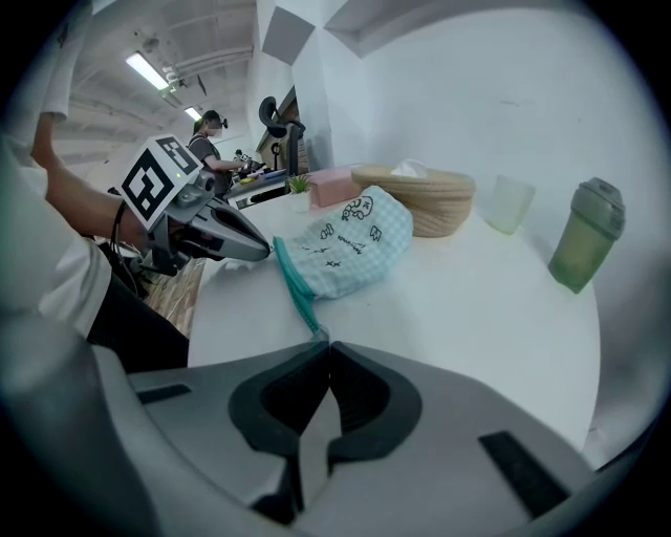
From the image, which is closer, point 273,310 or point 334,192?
point 273,310

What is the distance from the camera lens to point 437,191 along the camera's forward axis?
17.1cm

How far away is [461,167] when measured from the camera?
0.36m

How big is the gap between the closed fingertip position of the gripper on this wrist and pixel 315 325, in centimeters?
2.9

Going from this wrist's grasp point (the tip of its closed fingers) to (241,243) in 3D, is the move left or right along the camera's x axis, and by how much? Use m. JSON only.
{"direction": "left", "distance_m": 0.105}

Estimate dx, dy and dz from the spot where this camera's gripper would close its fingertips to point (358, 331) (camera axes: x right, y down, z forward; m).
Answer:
(0.027, 0.004, 0.022)

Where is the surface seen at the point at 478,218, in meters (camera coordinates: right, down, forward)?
(0.308, -0.099, 0.264)

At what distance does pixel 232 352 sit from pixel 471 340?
212mm

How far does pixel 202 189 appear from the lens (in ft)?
0.49

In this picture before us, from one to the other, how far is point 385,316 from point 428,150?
59.1 centimetres

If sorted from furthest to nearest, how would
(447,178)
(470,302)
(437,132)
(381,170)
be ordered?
(437,132) → (381,170) → (447,178) → (470,302)

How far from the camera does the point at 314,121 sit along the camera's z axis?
2.054 ft

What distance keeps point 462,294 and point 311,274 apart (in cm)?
16.2

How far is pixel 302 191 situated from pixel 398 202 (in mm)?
249

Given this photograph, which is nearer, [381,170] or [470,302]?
[470,302]

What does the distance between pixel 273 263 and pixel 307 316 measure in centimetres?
11.3

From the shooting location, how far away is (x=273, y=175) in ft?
4.27

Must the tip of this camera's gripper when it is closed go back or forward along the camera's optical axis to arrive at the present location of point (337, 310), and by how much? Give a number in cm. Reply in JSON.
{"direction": "forward", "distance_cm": 4.1}

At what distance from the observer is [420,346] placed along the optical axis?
0.11 meters

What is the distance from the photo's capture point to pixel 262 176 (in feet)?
4.59

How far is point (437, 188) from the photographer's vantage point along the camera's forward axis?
0.556 ft

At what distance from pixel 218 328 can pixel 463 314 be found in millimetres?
249

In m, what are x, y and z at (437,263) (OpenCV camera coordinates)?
(0.129, -0.001, 0.179)

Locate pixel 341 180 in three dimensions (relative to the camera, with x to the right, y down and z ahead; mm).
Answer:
(15, -206, 360)

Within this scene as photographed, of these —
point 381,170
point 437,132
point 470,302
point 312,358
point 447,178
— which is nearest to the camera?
point 312,358

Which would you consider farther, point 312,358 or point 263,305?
point 263,305

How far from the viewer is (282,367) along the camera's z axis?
64 mm
